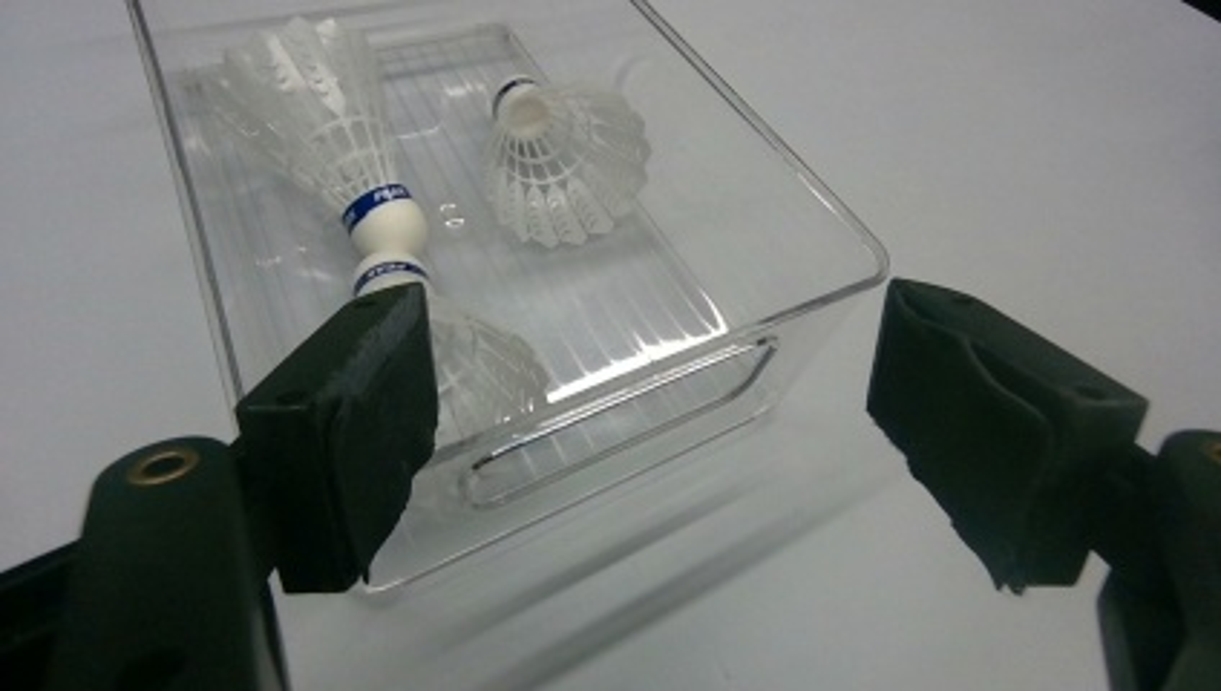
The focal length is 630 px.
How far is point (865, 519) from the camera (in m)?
0.208
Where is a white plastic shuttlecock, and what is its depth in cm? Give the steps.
Position in the image: (565, 154)
Edge pixels: (553, 247), (577, 87)
Apparent size = √((577 − 553)² + (247 − 87)²) = 162 px
Physical size ≈ 6.3 cm
Depth = focal length × physical size / apparent size = 630 × 6.3 / 162 = 24.5 cm
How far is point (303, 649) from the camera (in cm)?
16.1
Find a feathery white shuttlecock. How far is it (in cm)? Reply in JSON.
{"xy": [295, 93], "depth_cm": 20.3}
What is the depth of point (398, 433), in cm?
8.9
